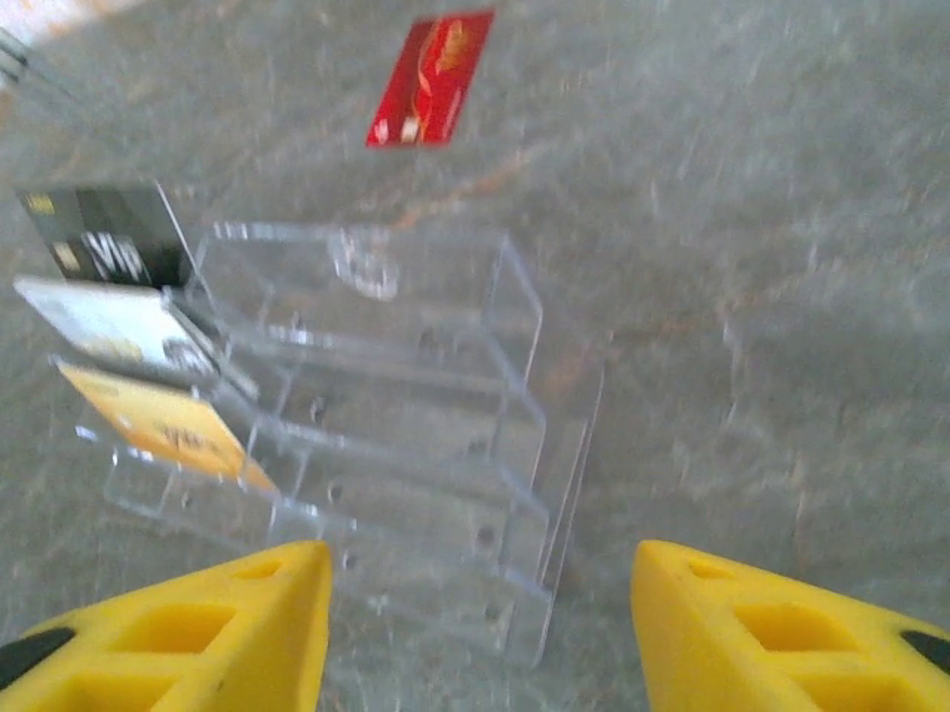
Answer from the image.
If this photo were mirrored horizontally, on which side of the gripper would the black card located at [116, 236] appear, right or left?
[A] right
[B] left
A
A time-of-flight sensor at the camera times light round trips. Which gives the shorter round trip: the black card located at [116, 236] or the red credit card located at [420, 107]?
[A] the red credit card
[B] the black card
B
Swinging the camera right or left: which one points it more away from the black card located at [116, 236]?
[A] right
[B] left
A
